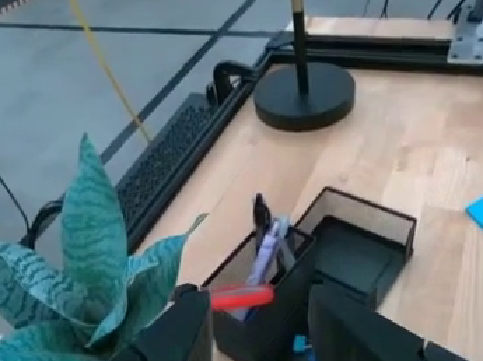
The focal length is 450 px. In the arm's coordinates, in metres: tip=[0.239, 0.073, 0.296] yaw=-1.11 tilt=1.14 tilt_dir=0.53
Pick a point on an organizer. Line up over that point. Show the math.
Organizer: pixel (349, 238)
Spot straight below the gripper: below the picture
Error right in the picture ≈ 0.093 m
Error up in the picture ≈ 0.282 m
Picture right, in the arm's axes = (cos(yaw), sin(yaw)) = (cos(-1.11), sin(-1.11)) = (0.445, -0.896)
Picture up, in the arm's axes = (-sin(yaw), cos(yaw)) = (0.896, 0.445)
Move = error right × picture right + error up × picture up = 0.093 × (0.445, -0.896) + 0.282 × (0.896, 0.445) = (0.294, 0.042) m
Target = tip + move = (0.239, 0.073) + (0.294, 0.042) = (0.533, 0.115) m
Distance to move = √(0.294² + 0.042²) = 0.297 m
Lined up before the move (within 0.02 m)? 0.297 ≥ 0.02, so no
